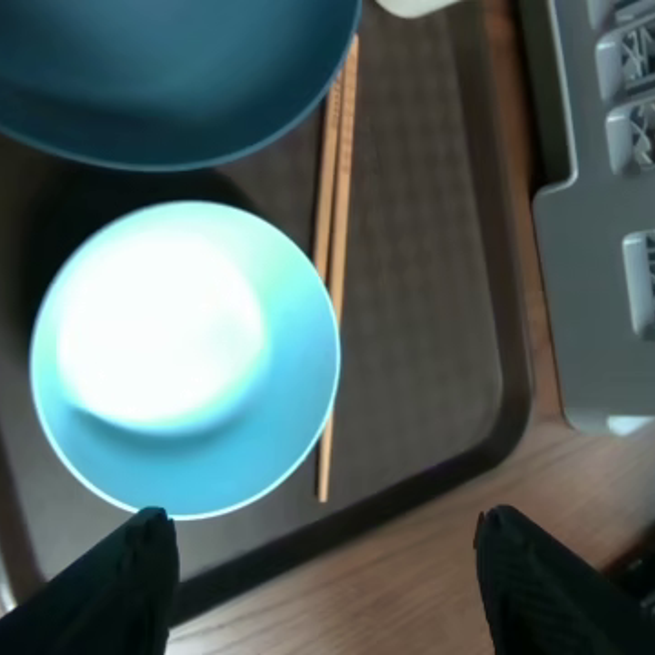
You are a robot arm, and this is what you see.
Advance the TCP 11 inches along its approach direction: would it remain short of the light blue bowl at pixel (186, 335)?
Answer:
nope
Is the light blue bowl at pixel (186, 335) within 1 inch of the gripper's line of approach?
Answer:
nope
